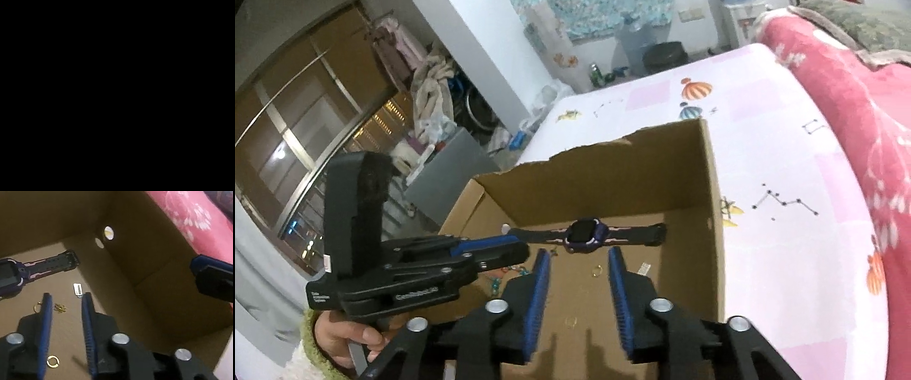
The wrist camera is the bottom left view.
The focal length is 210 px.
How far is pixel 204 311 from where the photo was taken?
220mm

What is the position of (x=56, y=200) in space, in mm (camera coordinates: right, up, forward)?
(-59, 86, 189)

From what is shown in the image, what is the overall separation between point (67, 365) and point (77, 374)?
1.5 centimetres

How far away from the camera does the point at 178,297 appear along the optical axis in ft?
0.785

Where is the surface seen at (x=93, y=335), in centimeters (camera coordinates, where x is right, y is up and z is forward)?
(-0.9, -2.2, 8.7)

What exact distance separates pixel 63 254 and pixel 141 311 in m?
0.130

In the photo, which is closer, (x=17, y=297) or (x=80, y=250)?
(x=17, y=297)

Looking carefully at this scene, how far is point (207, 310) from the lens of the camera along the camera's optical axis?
0.709 feet

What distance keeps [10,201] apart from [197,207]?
0.444 meters

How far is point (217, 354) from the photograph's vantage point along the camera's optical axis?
16.8 cm

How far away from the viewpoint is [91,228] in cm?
28.7

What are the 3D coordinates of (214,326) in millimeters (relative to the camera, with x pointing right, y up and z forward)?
(115, -50, 216)

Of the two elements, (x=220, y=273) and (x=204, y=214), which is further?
(x=204, y=214)

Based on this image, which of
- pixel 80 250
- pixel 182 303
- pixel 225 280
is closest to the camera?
pixel 225 280

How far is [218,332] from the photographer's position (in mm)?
210

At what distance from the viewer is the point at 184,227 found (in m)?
0.398

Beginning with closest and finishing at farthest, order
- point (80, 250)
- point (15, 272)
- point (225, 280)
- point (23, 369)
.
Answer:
1. point (23, 369)
2. point (225, 280)
3. point (15, 272)
4. point (80, 250)

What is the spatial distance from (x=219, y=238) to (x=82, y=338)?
40.0 centimetres

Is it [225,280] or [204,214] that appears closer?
[225,280]

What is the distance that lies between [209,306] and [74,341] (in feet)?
0.505

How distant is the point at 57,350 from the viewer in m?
0.205

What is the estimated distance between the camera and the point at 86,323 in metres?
0.095
